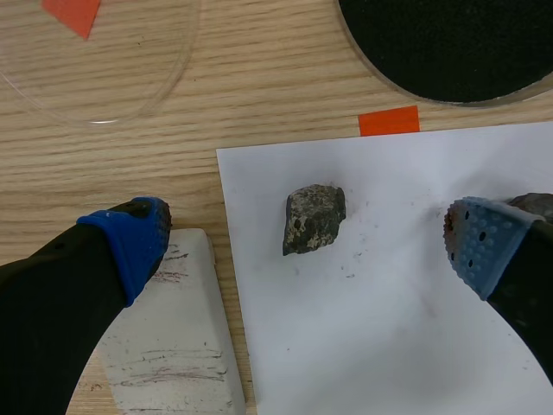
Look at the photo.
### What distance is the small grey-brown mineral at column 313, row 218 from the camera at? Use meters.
0.110

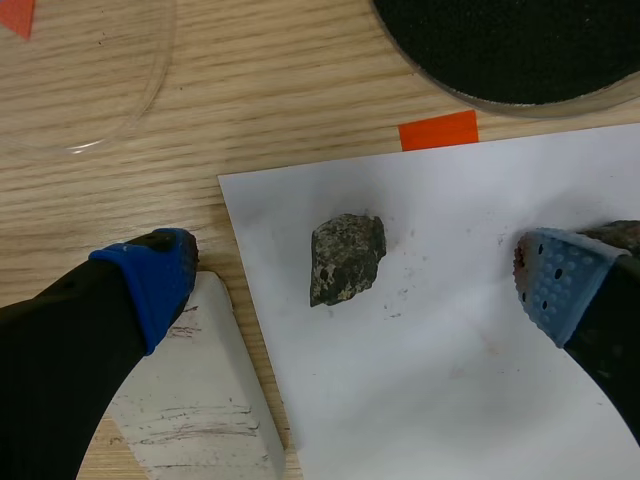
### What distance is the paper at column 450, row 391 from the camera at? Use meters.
0.148

